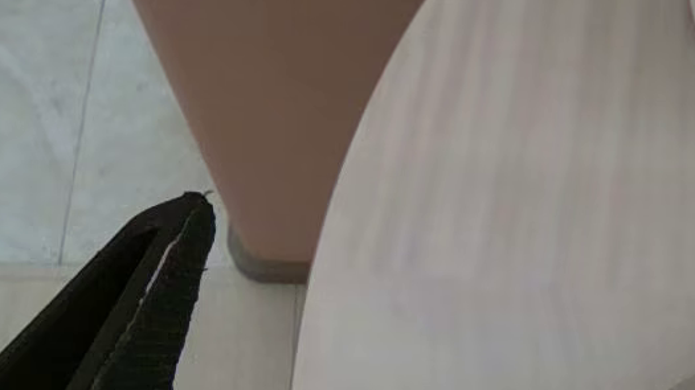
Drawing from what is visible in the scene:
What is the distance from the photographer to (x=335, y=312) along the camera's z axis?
0.784 feet

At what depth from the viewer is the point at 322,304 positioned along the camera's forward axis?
0.787 ft

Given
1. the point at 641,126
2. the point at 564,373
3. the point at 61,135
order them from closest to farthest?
the point at 564,373 < the point at 641,126 < the point at 61,135

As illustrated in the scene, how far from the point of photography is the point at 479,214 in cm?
25.0

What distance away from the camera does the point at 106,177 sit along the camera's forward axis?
1.151 m

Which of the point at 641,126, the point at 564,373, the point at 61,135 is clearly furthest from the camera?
the point at 61,135

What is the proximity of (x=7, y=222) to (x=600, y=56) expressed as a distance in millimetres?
995

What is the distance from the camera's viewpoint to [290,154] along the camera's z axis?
785 millimetres

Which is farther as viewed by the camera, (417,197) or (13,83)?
(13,83)

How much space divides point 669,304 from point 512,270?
0.046 m

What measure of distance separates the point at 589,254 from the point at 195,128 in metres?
0.558

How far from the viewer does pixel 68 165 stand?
1.162m

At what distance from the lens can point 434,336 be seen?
0.771 feet

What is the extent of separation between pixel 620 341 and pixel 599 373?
1.1cm

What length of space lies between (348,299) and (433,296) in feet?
0.078

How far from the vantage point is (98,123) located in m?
1.187

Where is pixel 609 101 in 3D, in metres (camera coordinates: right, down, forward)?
(0.082, -0.029, 0.264)

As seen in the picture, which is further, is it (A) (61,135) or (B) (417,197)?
(A) (61,135)

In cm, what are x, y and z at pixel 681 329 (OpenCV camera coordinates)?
(9.5, 3.8, 23.3)

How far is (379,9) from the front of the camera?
57.7cm

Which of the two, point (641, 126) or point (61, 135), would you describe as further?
point (61, 135)

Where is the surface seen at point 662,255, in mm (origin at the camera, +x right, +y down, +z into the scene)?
(92, 18, 242)

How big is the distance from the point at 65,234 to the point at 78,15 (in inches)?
12.94
